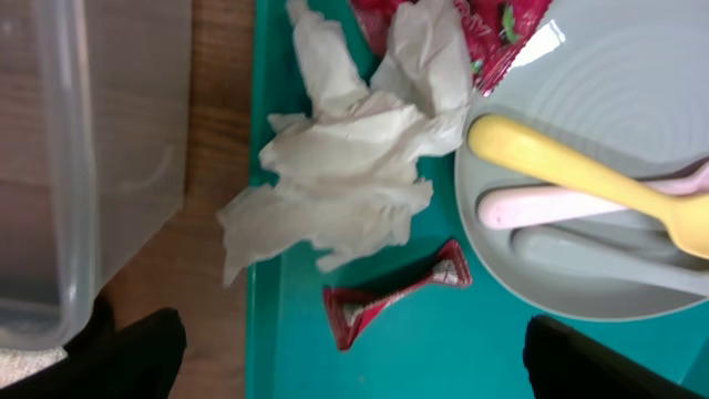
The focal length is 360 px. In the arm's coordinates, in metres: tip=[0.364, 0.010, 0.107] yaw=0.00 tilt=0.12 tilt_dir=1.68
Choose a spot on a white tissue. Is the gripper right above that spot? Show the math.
White tissue: pixel (346, 198)
Spot straight below the gripper: (355, 230)
Offset right in the image ~ -0.004 m
Offset up in the image ~ 0.015 m
Image right, in the arm's axes = (cos(yaw), sin(yaw)) = (cos(0.00), sin(0.00)) = (1.000, 0.000)
Image up, in the arm's axes = (-sin(yaw), cos(yaw)) = (0.000, 1.000)
Move = offset right * image right + offset up * image up = -0.004 * (1.000, 0.000) + 0.015 * (0.000, 1.000) = (-0.004, 0.015) m
Target = tip + move = (0.364, 0.010) + (-0.004, 0.015) = (0.360, 0.025) m
Distance to move = sqrt((-0.004)**2 + 0.015**2) = 0.016 m
Lined up (within 0.02 m)? 0.016 < 0.02, so yes
